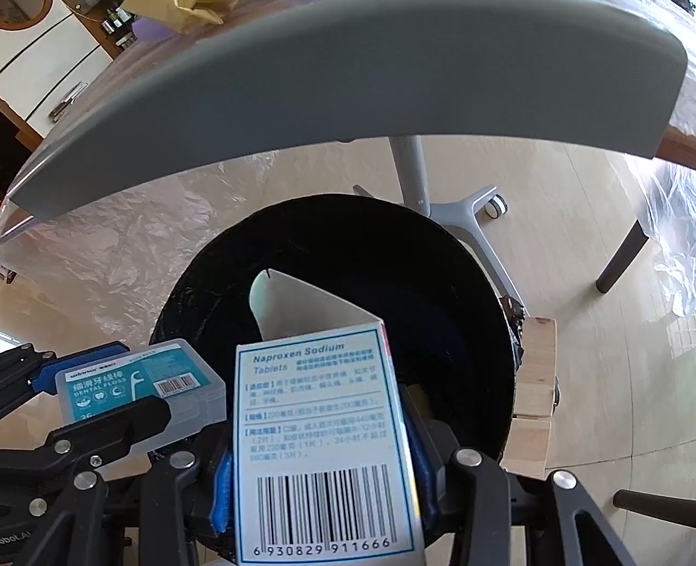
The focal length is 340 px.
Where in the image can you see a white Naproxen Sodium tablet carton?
[326,449]

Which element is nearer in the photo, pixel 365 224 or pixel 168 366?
pixel 168 366

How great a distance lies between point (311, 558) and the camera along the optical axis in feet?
0.17

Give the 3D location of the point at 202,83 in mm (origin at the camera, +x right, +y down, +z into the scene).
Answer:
(-35, -50, 67)

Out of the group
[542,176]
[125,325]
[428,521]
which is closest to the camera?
[428,521]

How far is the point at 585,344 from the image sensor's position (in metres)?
0.66

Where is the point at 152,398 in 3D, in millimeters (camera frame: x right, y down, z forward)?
(-74, 42, 106)

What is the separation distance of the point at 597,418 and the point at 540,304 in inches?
12.56

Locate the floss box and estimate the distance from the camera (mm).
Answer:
(141,390), 116 mm

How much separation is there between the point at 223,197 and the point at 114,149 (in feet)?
1.79

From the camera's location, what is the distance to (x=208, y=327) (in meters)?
0.23

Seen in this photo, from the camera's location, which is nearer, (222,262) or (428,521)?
(428,521)

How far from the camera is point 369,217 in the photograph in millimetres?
194

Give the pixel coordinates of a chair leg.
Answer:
(621, 258)

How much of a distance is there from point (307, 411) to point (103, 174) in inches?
4.57

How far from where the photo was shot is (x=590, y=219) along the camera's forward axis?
79.4cm

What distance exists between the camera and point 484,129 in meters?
0.07

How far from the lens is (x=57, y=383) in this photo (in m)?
0.10

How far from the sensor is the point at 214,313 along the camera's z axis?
235 millimetres

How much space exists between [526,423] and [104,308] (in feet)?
1.66
